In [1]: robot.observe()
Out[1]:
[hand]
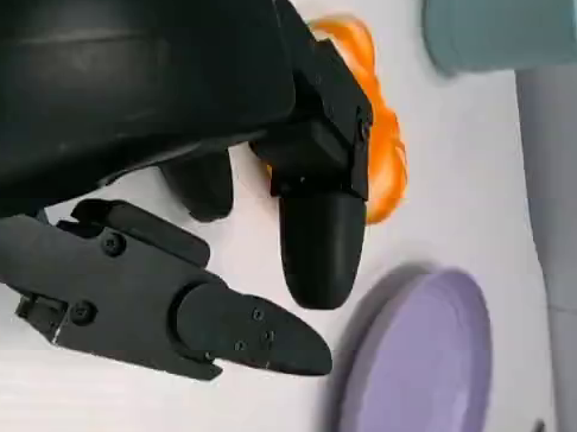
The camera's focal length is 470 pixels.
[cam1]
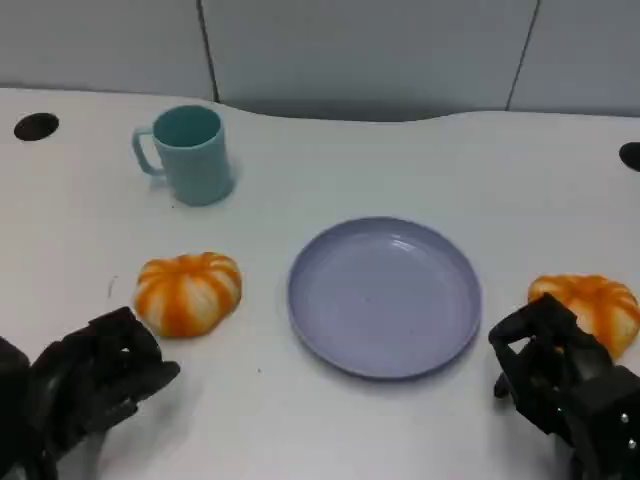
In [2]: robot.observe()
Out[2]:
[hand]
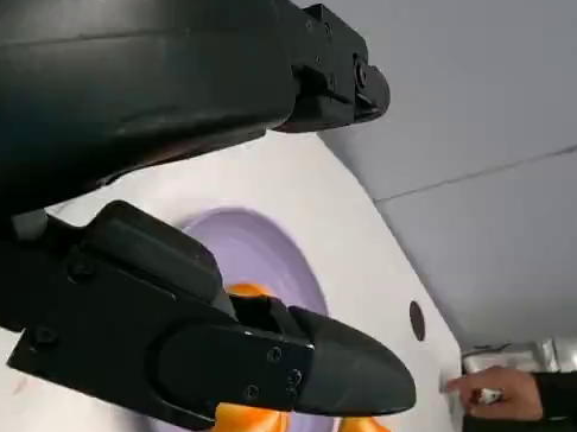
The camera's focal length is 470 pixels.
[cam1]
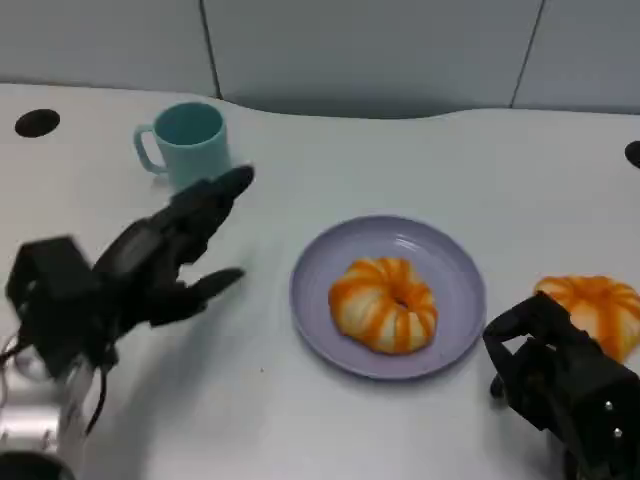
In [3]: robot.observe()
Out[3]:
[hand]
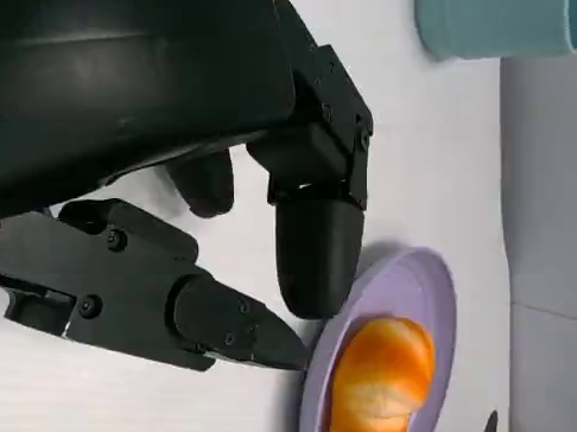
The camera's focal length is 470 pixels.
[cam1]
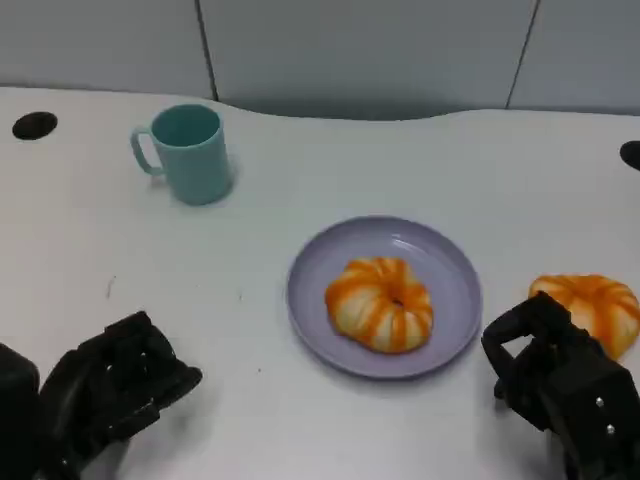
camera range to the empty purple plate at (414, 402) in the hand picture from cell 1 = 332 mm
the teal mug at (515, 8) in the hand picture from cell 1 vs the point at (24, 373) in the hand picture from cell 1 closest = the point at (24, 373) in the hand picture from cell 1
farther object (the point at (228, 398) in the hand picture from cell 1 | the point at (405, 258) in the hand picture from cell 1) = the point at (405, 258) in the hand picture from cell 1
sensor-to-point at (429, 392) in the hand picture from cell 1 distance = 346 mm
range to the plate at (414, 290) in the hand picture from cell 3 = 355 mm
